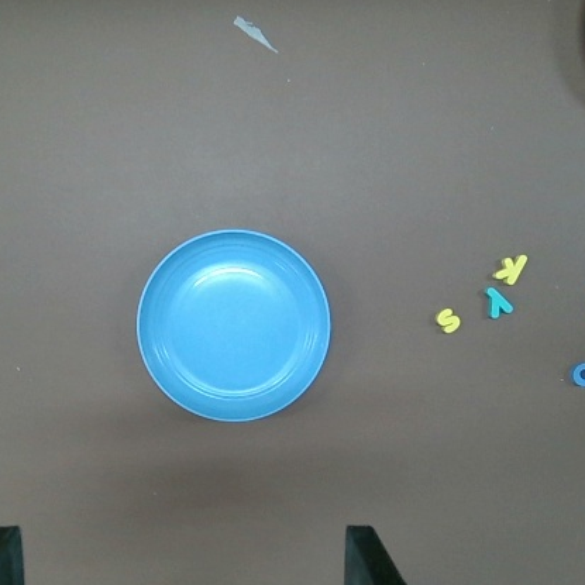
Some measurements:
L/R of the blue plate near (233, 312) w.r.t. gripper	right
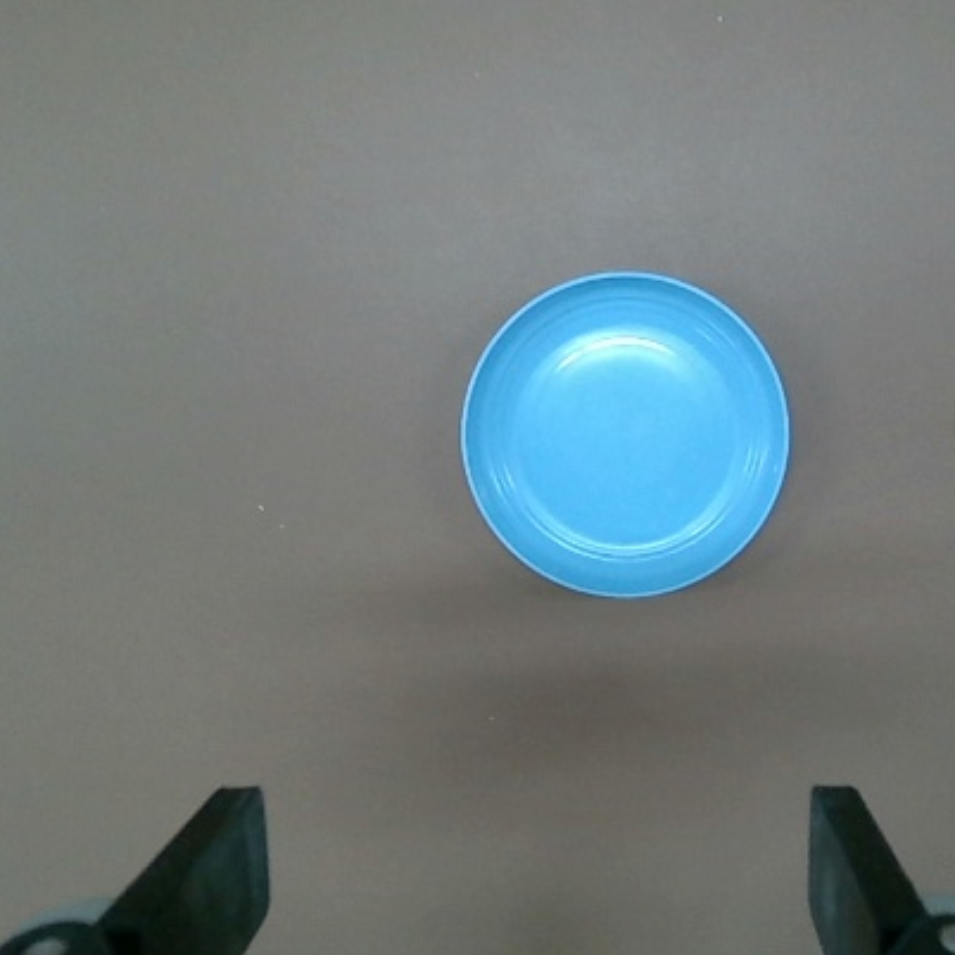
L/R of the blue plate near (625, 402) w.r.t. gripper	right
